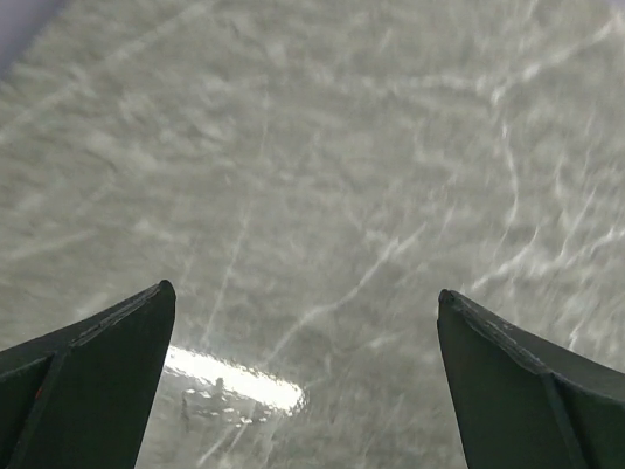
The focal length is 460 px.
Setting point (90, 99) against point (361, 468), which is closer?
point (361, 468)

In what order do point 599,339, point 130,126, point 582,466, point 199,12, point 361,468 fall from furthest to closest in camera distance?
1. point 199,12
2. point 130,126
3. point 599,339
4. point 361,468
5. point 582,466

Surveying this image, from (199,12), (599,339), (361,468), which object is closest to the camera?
(361,468)

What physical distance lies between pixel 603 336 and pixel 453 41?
0.799 ft

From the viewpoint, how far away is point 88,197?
0.274 m

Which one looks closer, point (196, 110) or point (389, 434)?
point (389, 434)

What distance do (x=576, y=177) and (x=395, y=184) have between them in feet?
0.440

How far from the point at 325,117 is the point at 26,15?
0.224 meters

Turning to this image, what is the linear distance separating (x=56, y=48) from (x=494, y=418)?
1.155 feet

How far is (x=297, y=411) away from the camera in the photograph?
0.769 feet

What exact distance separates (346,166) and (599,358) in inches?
7.59

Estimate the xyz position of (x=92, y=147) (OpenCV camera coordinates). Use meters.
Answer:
(-0.137, -0.054, 0.289)

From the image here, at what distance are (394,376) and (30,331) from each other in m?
0.193

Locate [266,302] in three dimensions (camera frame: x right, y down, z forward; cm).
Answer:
(-2.5, 3.8, 25.7)

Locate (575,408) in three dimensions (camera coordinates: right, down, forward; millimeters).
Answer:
(40, 26, 67)

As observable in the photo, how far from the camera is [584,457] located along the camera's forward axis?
6.4 cm

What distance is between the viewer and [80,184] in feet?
0.909

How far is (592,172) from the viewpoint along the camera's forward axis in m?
0.322

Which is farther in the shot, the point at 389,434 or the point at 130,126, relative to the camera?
the point at 130,126

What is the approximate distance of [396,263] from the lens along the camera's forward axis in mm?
276

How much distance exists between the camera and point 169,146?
0.294 m

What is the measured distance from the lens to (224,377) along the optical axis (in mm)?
238

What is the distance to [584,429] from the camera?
64mm
